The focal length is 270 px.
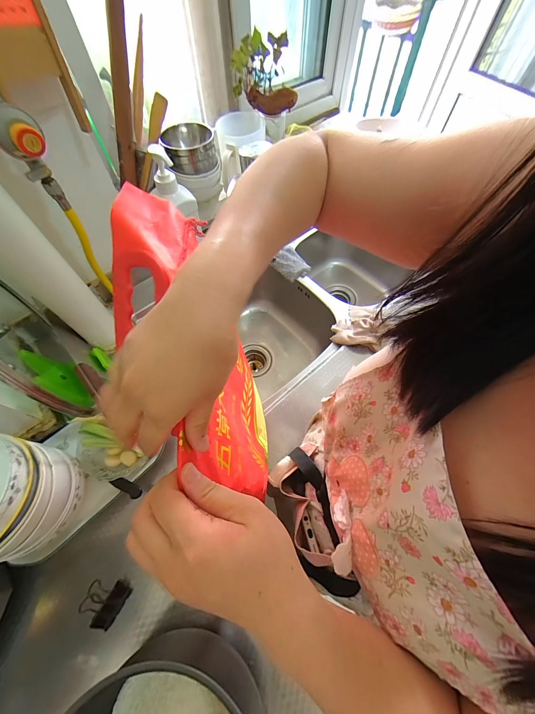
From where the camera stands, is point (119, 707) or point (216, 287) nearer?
point (216, 287)

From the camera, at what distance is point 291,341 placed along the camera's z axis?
2.796ft

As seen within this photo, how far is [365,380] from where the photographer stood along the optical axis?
27.1 centimetres

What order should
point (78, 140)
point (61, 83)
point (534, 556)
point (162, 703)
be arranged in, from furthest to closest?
point (78, 140) → point (61, 83) → point (162, 703) → point (534, 556)

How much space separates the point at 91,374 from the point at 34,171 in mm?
302

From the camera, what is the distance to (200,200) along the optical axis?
64.5cm

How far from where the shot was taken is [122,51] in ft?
1.592

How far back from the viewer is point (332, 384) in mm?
568

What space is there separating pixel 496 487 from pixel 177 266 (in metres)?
0.278

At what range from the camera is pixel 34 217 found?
19.22 inches

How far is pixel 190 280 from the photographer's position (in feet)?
0.545

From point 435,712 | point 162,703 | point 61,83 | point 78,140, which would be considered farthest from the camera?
point 78,140

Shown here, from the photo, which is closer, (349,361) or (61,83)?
(61,83)

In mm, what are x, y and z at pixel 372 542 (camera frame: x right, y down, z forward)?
(87, 153, 220)

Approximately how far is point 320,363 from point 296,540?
0.337 meters

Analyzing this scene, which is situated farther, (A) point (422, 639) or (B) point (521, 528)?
(A) point (422, 639)

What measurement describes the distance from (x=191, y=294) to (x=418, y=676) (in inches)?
12.40

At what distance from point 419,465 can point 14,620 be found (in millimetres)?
632

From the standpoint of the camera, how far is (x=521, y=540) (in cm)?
15.1

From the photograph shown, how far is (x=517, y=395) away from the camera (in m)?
0.156

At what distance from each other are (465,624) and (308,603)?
98 millimetres

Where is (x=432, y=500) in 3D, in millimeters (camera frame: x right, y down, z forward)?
(105, 92, 170)

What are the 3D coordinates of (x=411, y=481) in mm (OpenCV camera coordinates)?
(102, 88, 188)
